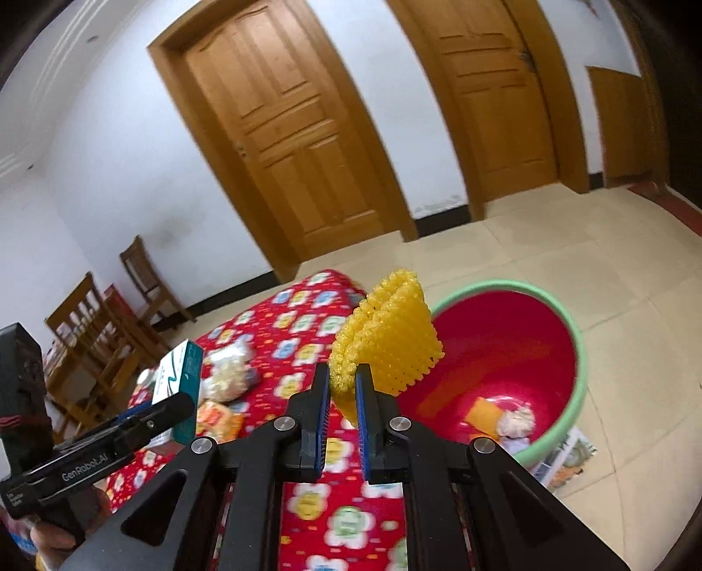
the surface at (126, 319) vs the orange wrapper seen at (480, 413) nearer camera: the orange wrapper seen at (480, 413)
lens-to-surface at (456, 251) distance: 1.34 m
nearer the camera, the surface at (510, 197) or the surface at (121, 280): the surface at (510, 197)
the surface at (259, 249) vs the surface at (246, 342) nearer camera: the surface at (246, 342)
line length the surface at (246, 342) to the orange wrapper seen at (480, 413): 0.42 m
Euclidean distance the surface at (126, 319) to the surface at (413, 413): 1.70 m
